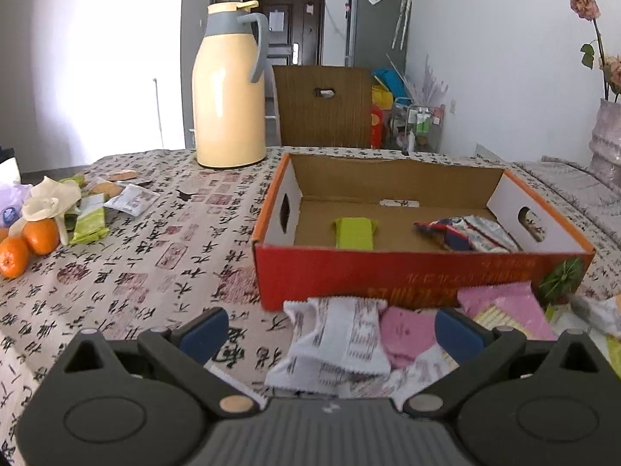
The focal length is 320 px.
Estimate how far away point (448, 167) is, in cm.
43.4
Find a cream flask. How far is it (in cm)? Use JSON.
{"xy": [231, 92], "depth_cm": 50.4}
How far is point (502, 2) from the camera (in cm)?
112.0
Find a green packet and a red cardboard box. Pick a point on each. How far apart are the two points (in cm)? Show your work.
Green packet: at (355, 233), depth ≈ 34.9 cm
Red cardboard box: at (404, 278), depth ≈ 24.7 cm
Gap in the image plane ≈ 4.7 cm
Depth gap = 34.9 - 24.7 = 10.2 cm
Distance = √(gap in the image plane² + depth gap²) = √(4.7² + 10.2²) = 11.2 cm
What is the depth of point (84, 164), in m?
2.54
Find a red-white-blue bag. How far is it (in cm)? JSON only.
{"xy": [464, 233], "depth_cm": 33.5}
